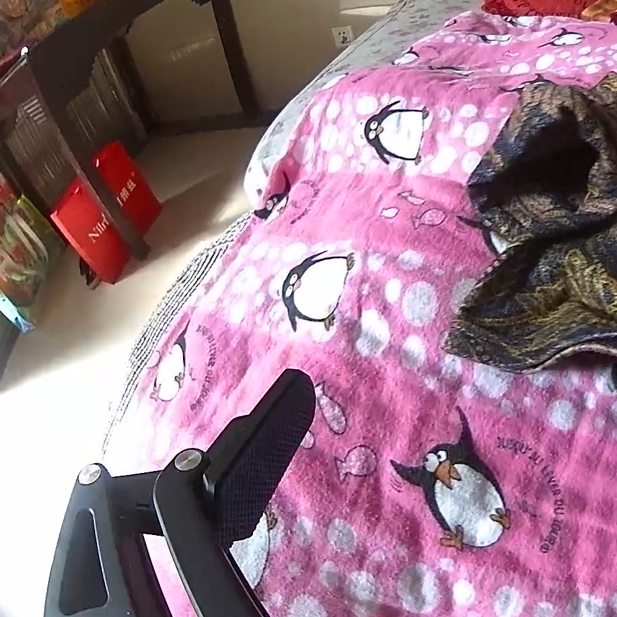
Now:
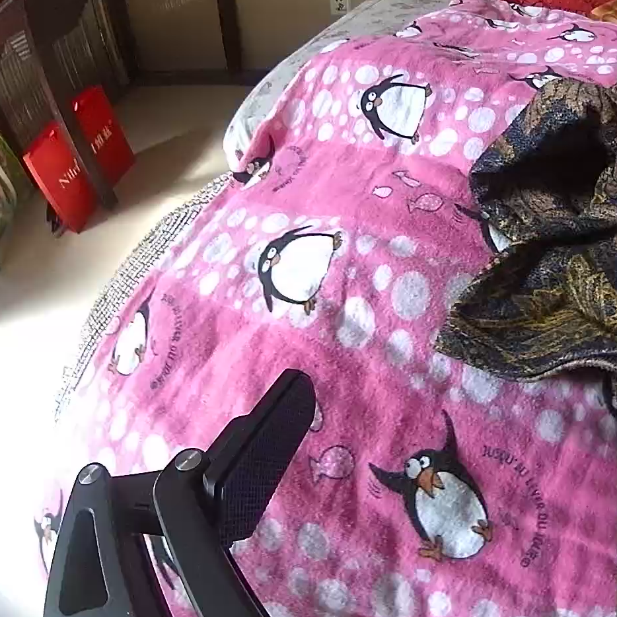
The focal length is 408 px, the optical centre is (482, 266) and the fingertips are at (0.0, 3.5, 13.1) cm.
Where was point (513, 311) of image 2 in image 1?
[516, 309]
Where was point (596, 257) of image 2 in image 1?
[592, 249]
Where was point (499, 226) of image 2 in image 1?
[501, 232]
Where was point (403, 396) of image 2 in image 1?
[419, 395]
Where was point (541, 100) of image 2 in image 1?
[520, 108]
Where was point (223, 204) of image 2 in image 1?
[247, 240]
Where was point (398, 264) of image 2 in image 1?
[406, 276]
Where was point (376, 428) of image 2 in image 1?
[395, 427]
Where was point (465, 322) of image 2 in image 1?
[470, 323]
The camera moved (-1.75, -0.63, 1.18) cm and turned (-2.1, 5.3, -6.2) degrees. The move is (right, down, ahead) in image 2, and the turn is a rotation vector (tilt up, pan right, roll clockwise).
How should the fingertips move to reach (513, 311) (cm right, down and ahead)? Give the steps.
Same point in image 1: (516, 309)
Lens distortion: small
With the camera's turn undone = (516, 309) rotated by (2.1, -5.3, 6.2) degrees = (474, 295)
Parallax in x = 474 - 513 = -39 px
Pixels from centre = 474 - 482 = -8 px
Depth = (focal length * move right - pixels from centre * move ahead) / parallax = (408 * (-1.75) - (-8) * 1.18) / (-39) = (-714 - (-9.44)) / (-39) = -704.56 / (-39) = 18.1 cm
Right of the camera = (x - centre x) * depth / focal length = (513 - 482) * 18.1 / 408 = 1.4 cm
Down from the camera = (y - centre y) * depth / focal length = (311 - 266) * 18.1 / 408 = 2.0 cm
Offset = (right, down, depth) - fingertips = (1.4, 2.0, 18.1) - (0.0, 3.5, 13.1) = (1.4, -1.5, 5.0) cm
Is that point where the fingertips would close? no
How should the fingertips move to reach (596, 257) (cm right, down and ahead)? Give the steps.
Same point in image 1: (592, 249)
Lens distortion: small
With the camera's turn undone = (592, 249) rotated by (2.1, -5.3, 6.2) degrees = (555, 244)
Parallax in x = 555 - 596 = -41 px
Pixels from centre = 555 - 482 = 73 px
Depth = (focal length * move right - pixels from centre * move ahead) / parallax = (408 * (-1.75) - 73 * 1.18) / (-41) = (-714 - 86.14) / (-41) = -800.14 / (-41) = 19.5 cm
Right of the camera ≈ 5.6 cm
Down from the camera ≈ -0.5 cm
Offset = (right, down, depth) - fingertips = (5.6, -0.5, 19.5) - (0.0, 3.5, 13.1) = (5.6, -4.0, 6.4) cm
Is that point where the fingertips would close? no
